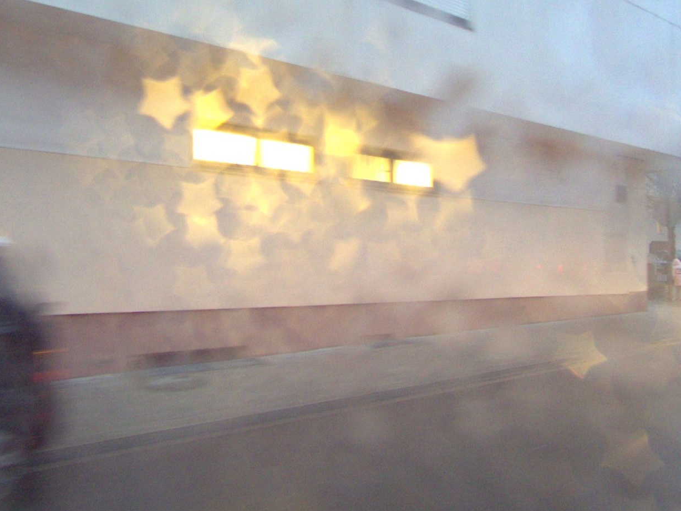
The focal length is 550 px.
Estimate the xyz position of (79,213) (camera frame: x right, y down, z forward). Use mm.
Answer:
(-3147, -484, 6265)

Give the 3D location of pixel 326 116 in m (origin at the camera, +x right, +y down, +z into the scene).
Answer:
(-0.24, -2.11, 8.63)

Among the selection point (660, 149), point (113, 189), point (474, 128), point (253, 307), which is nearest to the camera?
point (113, 189)

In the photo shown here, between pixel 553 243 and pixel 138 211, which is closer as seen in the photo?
pixel 138 211

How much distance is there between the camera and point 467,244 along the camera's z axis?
10.7 meters

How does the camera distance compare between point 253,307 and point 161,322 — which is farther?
point 253,307

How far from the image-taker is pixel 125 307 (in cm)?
668

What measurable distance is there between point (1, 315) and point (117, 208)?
3.70m

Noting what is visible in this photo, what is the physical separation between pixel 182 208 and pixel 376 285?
143 inches

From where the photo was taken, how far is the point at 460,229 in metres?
10.6

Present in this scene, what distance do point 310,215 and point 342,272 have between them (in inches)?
41.8

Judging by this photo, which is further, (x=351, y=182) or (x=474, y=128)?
(x=474, y=128)

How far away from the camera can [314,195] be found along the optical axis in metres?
8.48

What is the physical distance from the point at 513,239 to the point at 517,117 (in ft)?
7.62

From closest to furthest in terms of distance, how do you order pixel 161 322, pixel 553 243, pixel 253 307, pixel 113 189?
pixel 113 189 → pixel 161 322 → pixel 253 307 → pixel 553 243

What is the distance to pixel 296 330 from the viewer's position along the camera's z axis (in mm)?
8291

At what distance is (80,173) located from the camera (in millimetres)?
6276

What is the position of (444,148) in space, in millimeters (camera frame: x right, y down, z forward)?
(1894, -1910, 10365)

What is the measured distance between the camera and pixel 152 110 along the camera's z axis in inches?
271

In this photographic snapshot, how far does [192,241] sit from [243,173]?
1226 mm

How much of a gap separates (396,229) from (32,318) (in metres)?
7.01

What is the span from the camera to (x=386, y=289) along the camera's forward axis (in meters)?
9.39

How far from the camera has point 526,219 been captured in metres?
11.9
